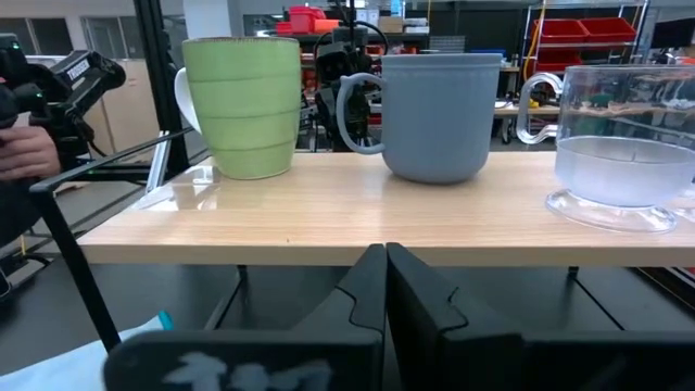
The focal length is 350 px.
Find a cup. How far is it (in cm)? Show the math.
Position in the image: (438, 87)
Edge pixels: (419, 55), (419, 181)
Size in the image = 181 - 55 = 126 px
Actual size ~ 8.8 cm
Distance from the camera = focal length * actual size / size in the image = 350 * 8.8 / 126 = 24.4 cm
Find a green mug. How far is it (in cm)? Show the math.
Position in the image: (237, 83)
Edge pixels: (237, 38), (237, 178)
Size in the image = 178 - 38 = 140 px
Actual size ~ 10.6 cm
Distance from the camera = focal length * actual size / size in the image = 350 * 10.6 / 140 = 26.5 cm
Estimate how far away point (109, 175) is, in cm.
81.1
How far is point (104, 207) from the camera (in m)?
0.647
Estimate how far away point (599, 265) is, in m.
0.184
